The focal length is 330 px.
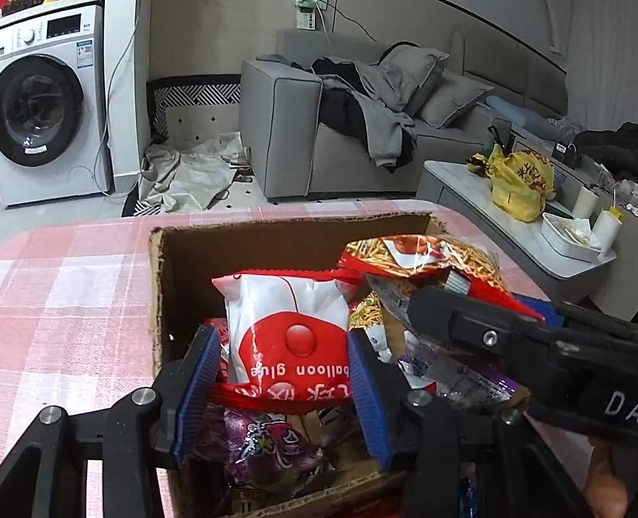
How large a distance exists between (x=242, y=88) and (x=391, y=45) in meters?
1.32

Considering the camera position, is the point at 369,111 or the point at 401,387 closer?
the point at 401,387

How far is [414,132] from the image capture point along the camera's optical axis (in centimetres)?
164.5

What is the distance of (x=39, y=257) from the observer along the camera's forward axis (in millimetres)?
320

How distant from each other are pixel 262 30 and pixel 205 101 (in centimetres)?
69.8

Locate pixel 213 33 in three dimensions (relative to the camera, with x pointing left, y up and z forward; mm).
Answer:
(724, 1645, 1868)

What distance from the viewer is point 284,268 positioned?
25.4cm

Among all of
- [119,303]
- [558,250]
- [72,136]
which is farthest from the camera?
[72,136]

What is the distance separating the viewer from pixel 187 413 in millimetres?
75

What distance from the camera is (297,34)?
1.95 m

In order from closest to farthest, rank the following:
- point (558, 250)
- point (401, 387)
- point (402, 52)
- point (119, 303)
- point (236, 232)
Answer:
point (401, 387) → point (236, 232) → point (119, 303) → point (558, 250) → point (402, 52)

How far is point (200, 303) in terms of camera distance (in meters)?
0.24

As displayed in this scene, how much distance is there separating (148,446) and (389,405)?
0.06 metres

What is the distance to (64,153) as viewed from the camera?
1.28 m

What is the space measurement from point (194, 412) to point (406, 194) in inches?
68.07

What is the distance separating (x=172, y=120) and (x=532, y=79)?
3.88 metres

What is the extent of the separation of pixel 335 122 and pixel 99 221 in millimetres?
1075

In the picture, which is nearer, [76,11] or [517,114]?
[76,11]

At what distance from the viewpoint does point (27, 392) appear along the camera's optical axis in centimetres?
18.3

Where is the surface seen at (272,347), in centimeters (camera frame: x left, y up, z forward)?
(1.7, -3.4, 11.9)

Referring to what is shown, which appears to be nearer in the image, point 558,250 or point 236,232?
point 236,232

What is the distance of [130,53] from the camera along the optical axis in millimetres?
1143

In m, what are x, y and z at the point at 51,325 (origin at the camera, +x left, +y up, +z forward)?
(0.273, -0.073, 0.249)
